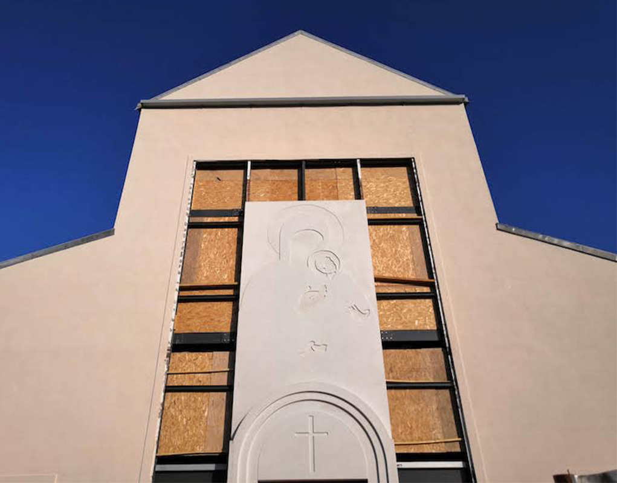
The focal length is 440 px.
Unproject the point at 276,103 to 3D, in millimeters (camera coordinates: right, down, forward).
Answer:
(-669, -2886, 9211)

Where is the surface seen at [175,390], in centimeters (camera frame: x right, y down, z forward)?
(-187, 210, 619)

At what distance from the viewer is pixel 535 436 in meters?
5.72

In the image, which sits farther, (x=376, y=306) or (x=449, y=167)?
(x=449, y=167)

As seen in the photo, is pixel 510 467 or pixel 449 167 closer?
pixel 510 467

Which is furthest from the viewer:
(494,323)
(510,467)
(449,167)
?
(449,167)

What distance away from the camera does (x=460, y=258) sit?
23.6 feet

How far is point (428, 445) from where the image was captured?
579cm

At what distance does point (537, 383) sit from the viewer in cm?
610

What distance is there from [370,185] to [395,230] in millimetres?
1066

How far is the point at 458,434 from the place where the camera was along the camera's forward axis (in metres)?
5.87

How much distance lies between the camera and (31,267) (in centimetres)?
706

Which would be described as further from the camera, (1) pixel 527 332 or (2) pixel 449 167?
(2) pixel 449 167

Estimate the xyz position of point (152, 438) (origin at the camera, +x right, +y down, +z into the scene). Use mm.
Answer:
(-2042, 2577, 5773)

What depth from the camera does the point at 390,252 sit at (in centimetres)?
739

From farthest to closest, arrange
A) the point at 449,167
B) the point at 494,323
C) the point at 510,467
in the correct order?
the point at 449,167
the point at 494,323
the point at 510,467

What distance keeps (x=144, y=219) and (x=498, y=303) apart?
599 cm

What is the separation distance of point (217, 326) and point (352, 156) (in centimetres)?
406

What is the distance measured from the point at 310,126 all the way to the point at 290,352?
15.5ft

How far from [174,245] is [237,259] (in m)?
1.08

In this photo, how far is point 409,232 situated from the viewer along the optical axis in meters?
7.64

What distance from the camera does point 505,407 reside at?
19.5 ft

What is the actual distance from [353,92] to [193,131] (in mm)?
3498
